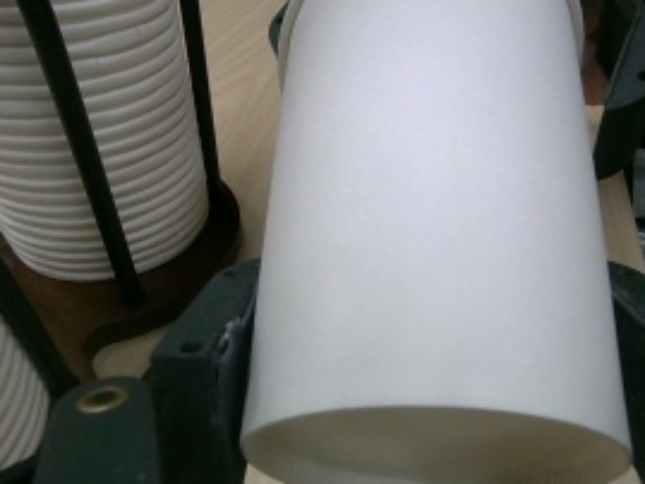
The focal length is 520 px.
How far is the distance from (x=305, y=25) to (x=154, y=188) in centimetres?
10.7

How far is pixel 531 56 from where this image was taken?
0.246 feet

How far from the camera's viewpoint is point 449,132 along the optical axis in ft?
0.22

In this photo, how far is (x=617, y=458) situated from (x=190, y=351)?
58mm

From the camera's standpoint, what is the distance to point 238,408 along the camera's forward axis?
0.242 ft

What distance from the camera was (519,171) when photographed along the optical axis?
6.6 cm

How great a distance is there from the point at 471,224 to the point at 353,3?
1.70 inches

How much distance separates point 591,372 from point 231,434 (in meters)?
0.05

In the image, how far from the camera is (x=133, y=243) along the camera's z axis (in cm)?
18.9

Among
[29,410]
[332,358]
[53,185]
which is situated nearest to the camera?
[332,358]

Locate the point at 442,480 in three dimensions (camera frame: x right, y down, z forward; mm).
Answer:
(20, 39, 83)

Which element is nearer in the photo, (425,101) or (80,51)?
(425,101)

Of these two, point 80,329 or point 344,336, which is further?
point 80,329

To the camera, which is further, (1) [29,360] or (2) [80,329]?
(2) [80,329]

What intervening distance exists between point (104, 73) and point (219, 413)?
0.12 m

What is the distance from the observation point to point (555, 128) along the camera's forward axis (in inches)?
2.83

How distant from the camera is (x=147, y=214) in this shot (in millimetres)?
186

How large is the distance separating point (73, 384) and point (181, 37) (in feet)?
0.39

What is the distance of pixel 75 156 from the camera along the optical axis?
14.7cm

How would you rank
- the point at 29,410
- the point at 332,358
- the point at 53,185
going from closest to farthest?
1. the point at 332,358
2. the point at 29,410
3. the point at 53,185

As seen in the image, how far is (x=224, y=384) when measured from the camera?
0.229ft

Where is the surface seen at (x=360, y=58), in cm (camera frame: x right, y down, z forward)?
(0.6, -2.7, 7.7)

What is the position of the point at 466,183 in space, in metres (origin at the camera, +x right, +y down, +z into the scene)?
(0.018, -0.007, 0.064)
